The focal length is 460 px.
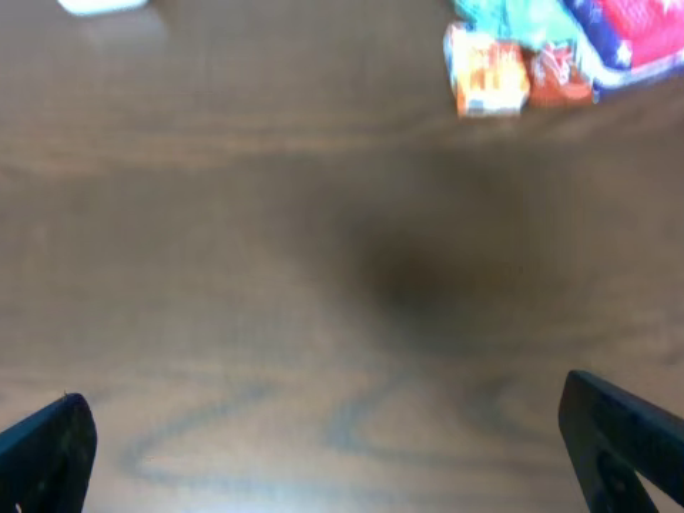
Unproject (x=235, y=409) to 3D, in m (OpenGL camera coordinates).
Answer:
(-0.071, -0.103, -0.306)

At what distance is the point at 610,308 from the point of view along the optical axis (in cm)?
32.7

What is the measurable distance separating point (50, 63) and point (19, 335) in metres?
0.258

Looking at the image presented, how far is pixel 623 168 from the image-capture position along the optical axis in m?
0.365

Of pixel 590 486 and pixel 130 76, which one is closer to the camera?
pixel 590 486

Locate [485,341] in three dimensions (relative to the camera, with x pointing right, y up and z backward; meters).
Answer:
(0.097, -0.058, -0.320)

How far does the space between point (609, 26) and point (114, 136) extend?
39.6cm

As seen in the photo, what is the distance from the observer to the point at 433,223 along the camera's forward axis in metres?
0.352

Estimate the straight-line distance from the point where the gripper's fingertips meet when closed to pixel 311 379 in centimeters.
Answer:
22.4

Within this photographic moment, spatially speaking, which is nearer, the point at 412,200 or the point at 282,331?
the point at 282,331

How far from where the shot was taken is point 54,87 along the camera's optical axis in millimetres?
403

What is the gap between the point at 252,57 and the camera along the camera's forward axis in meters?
0.410

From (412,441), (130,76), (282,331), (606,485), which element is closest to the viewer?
(606,485)

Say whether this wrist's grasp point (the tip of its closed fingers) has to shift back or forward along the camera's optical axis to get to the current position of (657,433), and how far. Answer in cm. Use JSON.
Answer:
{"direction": "back", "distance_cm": 2.3}

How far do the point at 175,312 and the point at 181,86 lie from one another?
20.6 cm

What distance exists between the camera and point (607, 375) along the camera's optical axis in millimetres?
312

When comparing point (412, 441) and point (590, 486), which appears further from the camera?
point (412, 441)

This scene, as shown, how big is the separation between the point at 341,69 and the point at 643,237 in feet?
0.890

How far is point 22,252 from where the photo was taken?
1.139 ft

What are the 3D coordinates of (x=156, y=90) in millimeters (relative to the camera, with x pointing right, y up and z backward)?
(-166, 148, -400)

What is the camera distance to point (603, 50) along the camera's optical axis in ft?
1.149

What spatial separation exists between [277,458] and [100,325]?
15.9 centimetres

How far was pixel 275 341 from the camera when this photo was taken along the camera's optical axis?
1.055ft

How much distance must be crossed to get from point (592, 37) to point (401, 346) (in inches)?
10.67

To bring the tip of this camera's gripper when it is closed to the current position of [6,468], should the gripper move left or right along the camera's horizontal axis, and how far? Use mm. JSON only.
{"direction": "left", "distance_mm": 45}

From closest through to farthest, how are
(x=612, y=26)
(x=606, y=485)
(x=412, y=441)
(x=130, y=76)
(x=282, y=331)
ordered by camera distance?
(x=606, y=485) → (x=412, y=441) → (x=282, y=331) → (x=612, y=26) → (x=130, y=76)

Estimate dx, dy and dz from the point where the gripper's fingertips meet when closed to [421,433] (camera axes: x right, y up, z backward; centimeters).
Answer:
(5.6, -7.9, -20.5)
